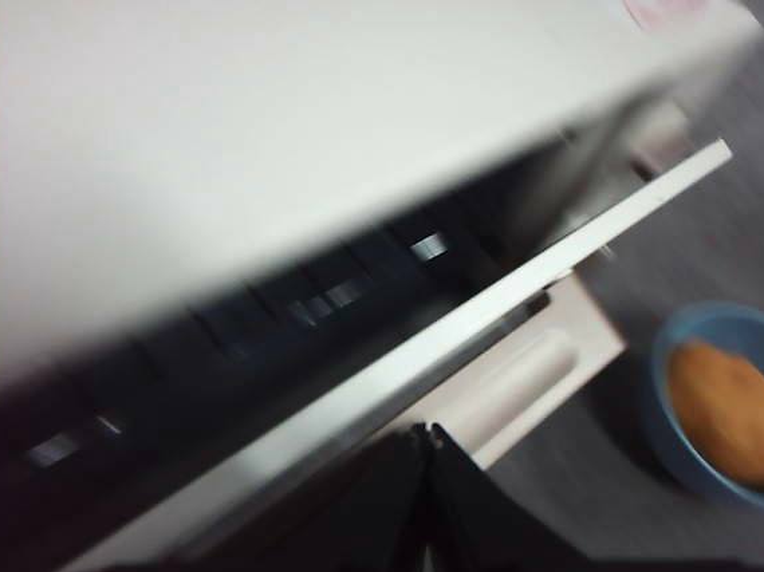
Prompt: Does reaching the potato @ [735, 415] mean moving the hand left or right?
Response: I'd say right.

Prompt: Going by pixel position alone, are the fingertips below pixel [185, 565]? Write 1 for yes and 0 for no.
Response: 0.

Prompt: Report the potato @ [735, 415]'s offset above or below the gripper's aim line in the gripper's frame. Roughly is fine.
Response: It's 9 cm down in the gripper's frame.

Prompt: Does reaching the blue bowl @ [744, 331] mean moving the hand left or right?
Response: I'd say right.

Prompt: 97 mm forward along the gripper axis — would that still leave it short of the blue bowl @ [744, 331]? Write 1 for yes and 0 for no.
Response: 1

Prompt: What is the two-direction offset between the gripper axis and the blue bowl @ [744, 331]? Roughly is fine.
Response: Go 19 cm right and 6 cm down.

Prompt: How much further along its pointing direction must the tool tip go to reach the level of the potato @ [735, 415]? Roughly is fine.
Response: It's 19 cm.

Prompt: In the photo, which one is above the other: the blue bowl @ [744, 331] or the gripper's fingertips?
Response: In the photo, the blue bowl @ [744, 331] is above the gripper's fingertips.

